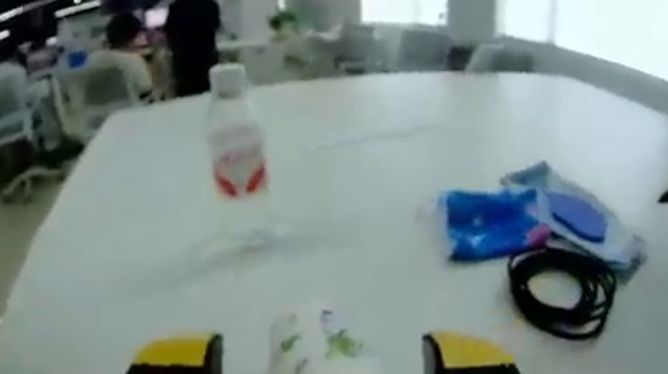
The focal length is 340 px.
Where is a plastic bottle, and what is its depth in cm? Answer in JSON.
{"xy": [239, 176], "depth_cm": 28.9}
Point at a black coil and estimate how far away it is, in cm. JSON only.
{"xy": [581, 321], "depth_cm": 20.9}
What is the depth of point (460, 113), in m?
0.755
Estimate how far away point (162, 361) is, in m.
0.081
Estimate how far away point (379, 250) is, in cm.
32.5
